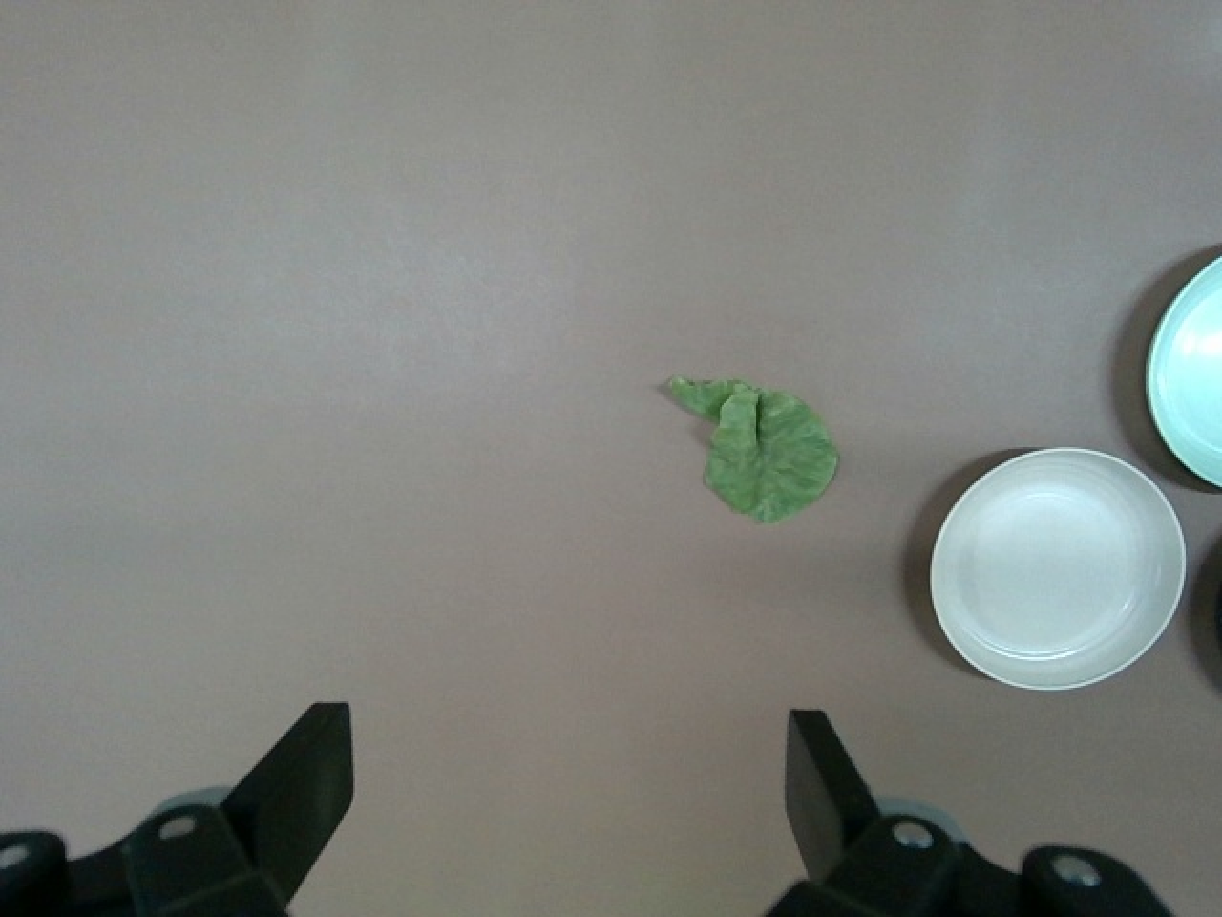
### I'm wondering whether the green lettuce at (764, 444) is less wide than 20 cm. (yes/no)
yes

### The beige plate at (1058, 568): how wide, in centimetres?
approximately 20.1 cm

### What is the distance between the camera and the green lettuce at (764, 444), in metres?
approximately 0.598 m

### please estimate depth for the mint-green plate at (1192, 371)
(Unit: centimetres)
approximately 57.5 cm

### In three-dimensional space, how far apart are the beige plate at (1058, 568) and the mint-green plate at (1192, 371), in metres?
approximately 0.184 m

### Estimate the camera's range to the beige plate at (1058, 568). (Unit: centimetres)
approximately 60.1 cm

